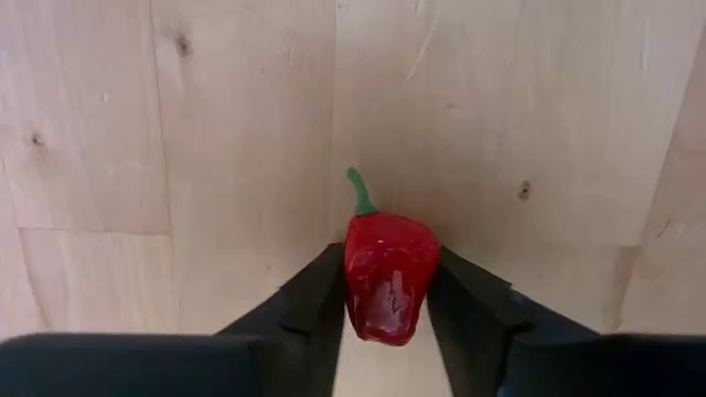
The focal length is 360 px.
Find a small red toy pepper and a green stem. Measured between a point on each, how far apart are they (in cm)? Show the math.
Small red toy pepper: at (391, 243), depth ~ 8.2 cm
Green stem: at (366, 208), depth ~ 10.2 cm
Difference across the image ~ 0.9 cm
Depth difference = 10.2 - 8.2 = 2.0 cm
Distance = sqrt(difference across the image**2 + depth difference**2) = sqrt(0.9**2 + 2.0**2) = 2.2 cm
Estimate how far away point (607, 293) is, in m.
0.111
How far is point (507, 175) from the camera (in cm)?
10.0
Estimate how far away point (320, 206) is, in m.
0.103
